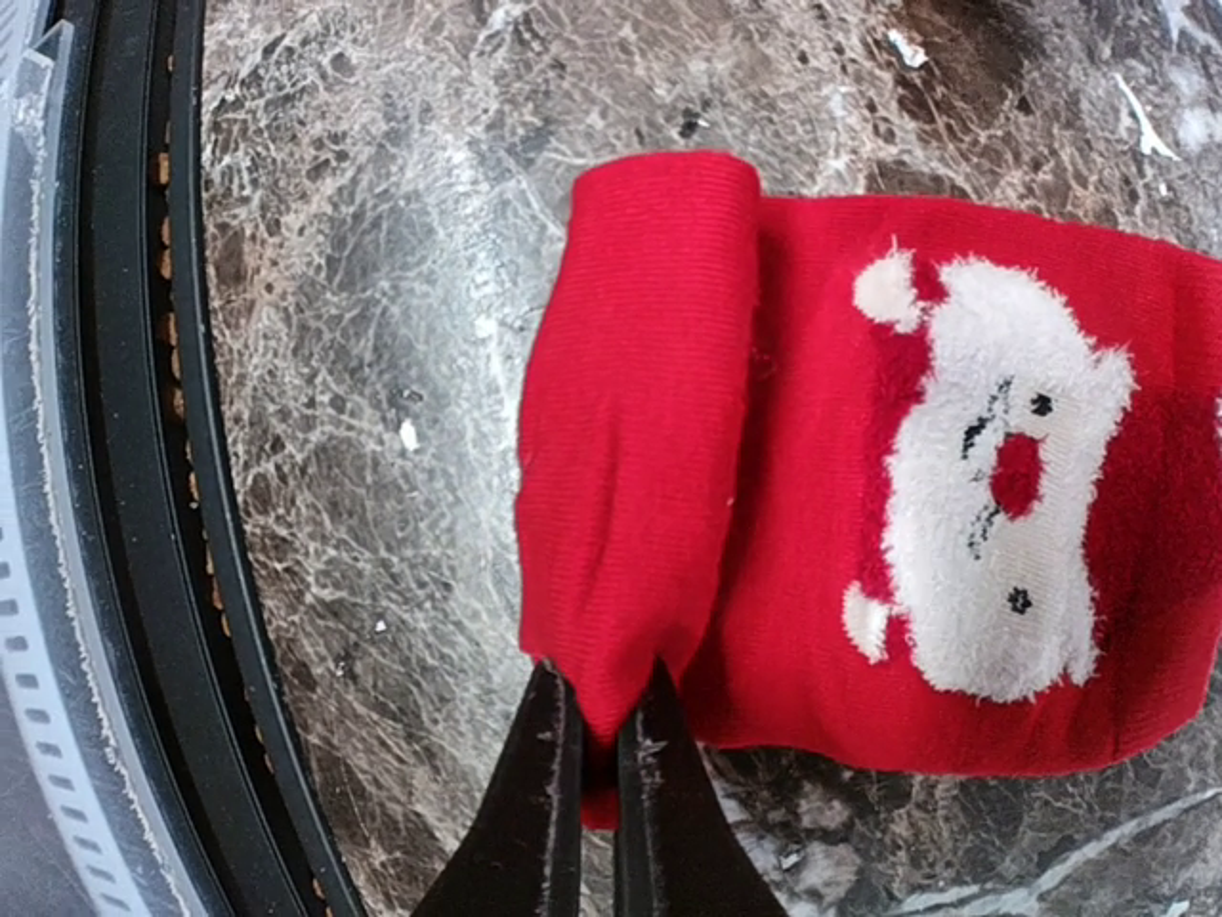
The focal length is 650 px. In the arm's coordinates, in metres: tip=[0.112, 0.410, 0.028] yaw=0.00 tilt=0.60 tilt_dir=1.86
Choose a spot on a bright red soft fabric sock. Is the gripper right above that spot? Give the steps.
Bright red soft fabric sock: pixel (871, 459)
Spot straight below the gripper: (623, 648)
Gap right in the picture ≈ 0.035 m
Gap up in the picture ≈ 0.030 m
Picture right, in the arm's axes = (cos(yaw), sin(yaw)) = (cos(0.00), sin(0.00)) = (1.000, 0.000)
Picture up, in the arm's axes = (-sin(yaw), cos(yaw)) = (0.000, 1.000)
Move = gap right · picture right + gap up · picture up = 0.035 · (1.000, 0.000) + 0.030 · (0.000, 1.000) = (0.035, 0.030) m
New position = tip + move = (0.112, 0.410) + (0.035, 0.030) = (0.147, 0.440) m
Length of the move = √(0.035² + 0.030²) = 0.046 m
Lined up (within 0.02 m)? 0.046 ≥ 0.02, so no
